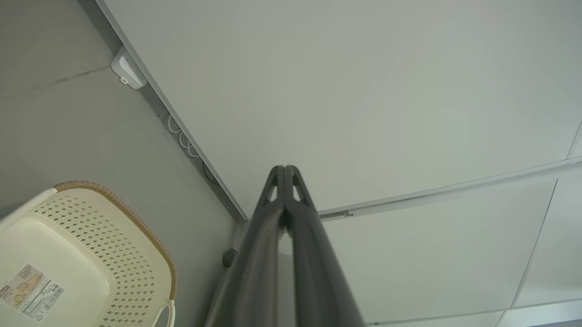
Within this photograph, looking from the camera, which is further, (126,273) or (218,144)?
(218,144)

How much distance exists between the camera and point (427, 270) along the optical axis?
1080 mm

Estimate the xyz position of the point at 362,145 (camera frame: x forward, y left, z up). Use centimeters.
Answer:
(70.6, -23.1, 3.3)

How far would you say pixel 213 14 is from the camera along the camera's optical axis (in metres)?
0.523

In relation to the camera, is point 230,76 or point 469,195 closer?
point 230,76

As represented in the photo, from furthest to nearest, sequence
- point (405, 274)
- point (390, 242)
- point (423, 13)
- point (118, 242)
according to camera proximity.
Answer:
1. point (405, 274)
2. point (390, 242)
3. point (423, 13)
4. point (118, 242)

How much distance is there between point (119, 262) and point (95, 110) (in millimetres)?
358

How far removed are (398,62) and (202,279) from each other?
862 millimetres

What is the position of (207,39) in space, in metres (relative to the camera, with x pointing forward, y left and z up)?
(0.555, 0.207, 0.294)

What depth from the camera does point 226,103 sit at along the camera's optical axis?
652 millimetres

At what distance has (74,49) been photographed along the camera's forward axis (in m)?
0.502

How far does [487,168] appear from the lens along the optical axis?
726 mm

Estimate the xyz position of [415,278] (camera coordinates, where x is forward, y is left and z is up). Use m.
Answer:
(1.126, -0.652, -0.633)

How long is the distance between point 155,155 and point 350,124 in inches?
23.27

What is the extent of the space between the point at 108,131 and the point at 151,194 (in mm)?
193

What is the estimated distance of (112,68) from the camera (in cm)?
59.0

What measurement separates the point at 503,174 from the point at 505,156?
0.077 meters

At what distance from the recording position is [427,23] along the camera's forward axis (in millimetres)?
506

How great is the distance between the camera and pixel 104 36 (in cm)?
58.8

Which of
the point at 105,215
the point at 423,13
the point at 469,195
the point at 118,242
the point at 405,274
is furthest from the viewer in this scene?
the point at 405,274

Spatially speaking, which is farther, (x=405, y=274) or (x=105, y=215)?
(x=405, y=274)

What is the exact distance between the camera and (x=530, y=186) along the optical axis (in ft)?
2.449

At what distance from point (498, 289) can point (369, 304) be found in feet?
2.300
